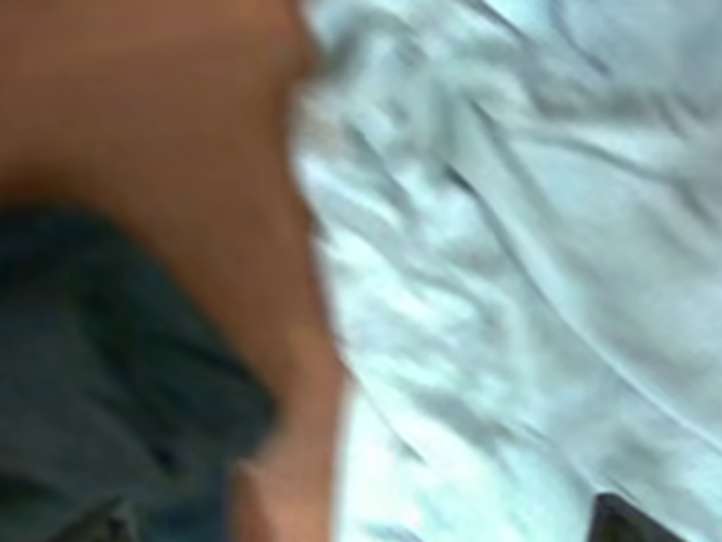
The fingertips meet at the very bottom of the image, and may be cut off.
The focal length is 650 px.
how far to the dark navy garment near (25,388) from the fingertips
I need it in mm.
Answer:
Approx. 271 mm
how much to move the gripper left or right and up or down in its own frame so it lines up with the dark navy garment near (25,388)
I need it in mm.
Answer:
Left by 165 mm, down by 103 mm
